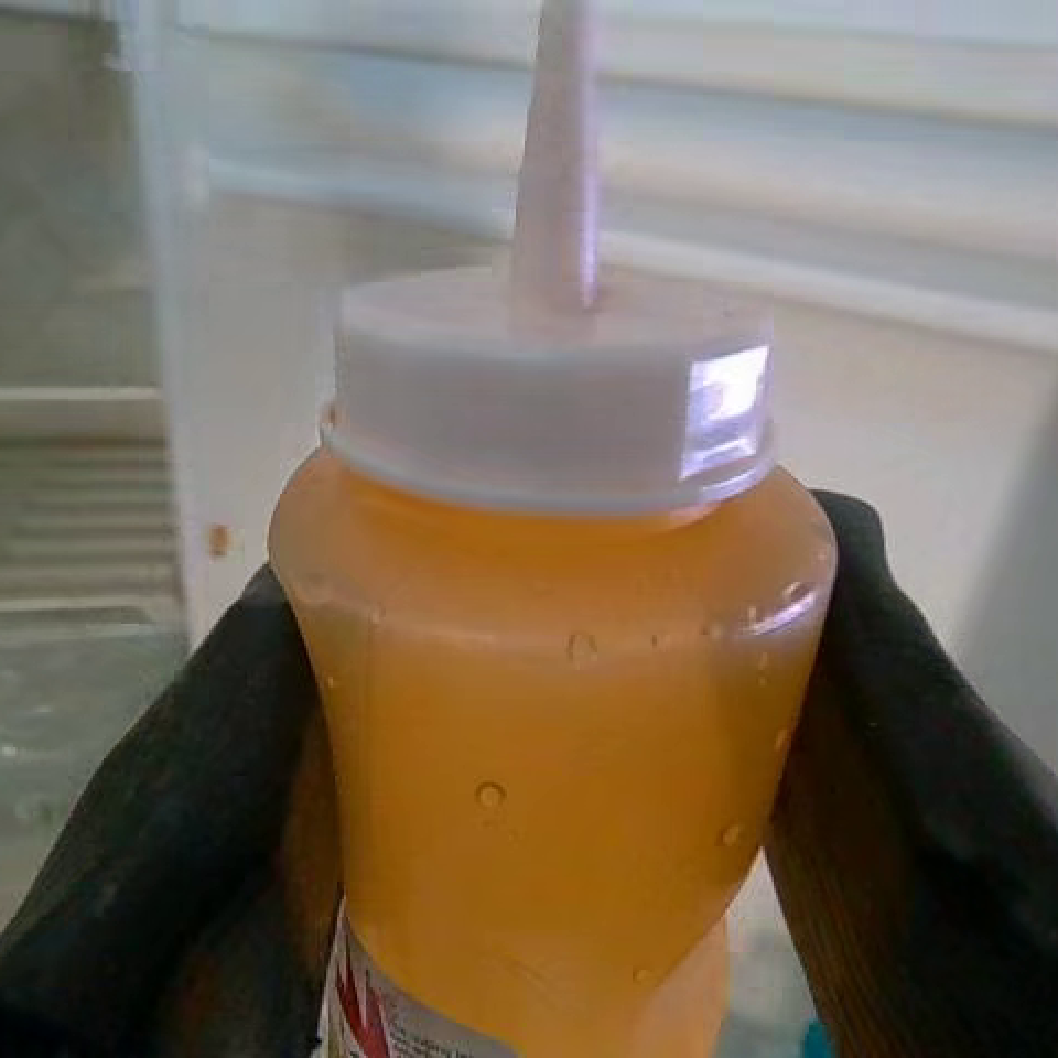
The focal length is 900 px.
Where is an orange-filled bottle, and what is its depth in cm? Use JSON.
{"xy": [558, 571], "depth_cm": 6.2}
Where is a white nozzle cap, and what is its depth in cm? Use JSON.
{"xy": [547, 384], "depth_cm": 5.8}
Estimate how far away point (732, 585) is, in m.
0.06
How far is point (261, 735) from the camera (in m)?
0.06
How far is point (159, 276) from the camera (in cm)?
29.0
